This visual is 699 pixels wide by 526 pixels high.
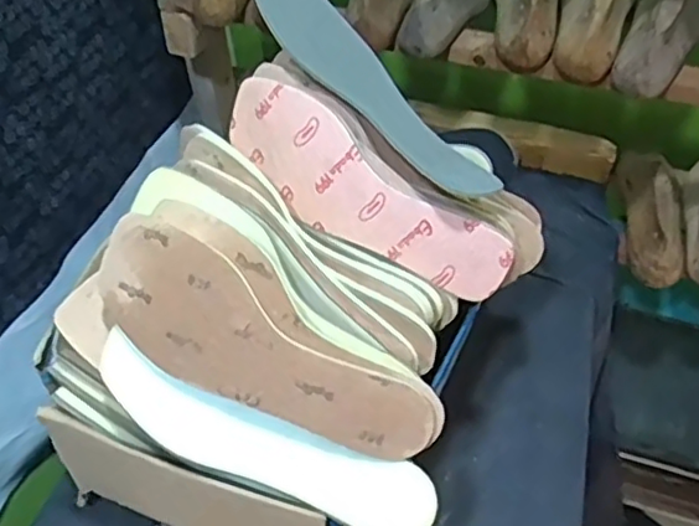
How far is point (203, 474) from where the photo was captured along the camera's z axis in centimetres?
47.8

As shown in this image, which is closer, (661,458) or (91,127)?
(91,127)

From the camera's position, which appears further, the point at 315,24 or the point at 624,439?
the point at 624,439

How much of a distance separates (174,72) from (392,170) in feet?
1.933

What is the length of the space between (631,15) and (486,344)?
0.383 metres

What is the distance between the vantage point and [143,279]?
0.464 m

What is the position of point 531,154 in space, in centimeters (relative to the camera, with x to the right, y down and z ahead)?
(24.4, -14.5, 96.0)

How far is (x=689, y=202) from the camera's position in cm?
88.5

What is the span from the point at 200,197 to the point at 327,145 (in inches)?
4.09

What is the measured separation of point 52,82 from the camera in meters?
0.785

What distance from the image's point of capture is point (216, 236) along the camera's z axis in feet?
1.501

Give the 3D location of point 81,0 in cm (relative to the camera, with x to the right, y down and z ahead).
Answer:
(-30.1, -29.4, 80.2)

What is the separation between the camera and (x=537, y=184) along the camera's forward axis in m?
0.881

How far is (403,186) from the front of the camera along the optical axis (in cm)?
52.2

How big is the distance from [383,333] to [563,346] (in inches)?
12.58

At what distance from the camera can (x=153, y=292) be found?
18.23 inches

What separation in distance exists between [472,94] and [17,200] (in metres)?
0.741

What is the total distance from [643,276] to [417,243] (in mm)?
419

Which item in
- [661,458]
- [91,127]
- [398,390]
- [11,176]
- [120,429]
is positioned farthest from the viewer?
[661,458]

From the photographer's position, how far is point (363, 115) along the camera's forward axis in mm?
528

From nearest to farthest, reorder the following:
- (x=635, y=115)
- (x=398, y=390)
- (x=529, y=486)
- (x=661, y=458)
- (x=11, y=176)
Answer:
(x=398, y=390) < (x=529, y=486) < (x=11, y=176) < (x=661, y=458) < (x=635, y=115)

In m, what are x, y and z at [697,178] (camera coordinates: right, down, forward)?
(0.440, -0.108, 0.906)

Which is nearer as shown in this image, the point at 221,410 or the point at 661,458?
the point at 221,410
